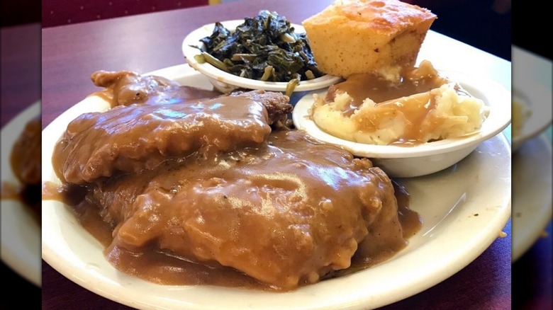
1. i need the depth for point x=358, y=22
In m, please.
0.442
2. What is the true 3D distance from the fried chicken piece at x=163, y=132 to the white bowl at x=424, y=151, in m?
0.137
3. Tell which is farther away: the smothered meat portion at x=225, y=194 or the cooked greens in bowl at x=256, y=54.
cooked greens in bowl
